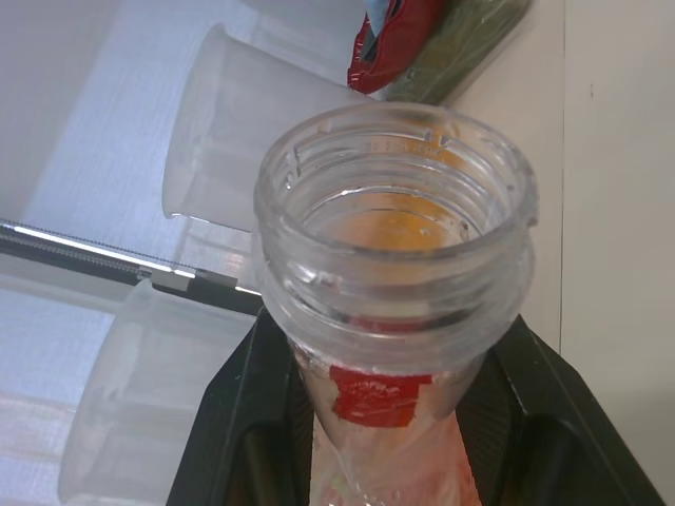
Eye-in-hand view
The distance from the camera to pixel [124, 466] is 318 mm.
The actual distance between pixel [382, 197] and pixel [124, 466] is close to 345 mm.
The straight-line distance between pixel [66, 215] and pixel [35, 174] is 89 mm.
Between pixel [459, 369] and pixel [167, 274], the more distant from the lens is pixel [167, 274].
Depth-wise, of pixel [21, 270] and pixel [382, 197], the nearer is pixel [382, 197].
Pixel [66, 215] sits 709 mm from the camera.
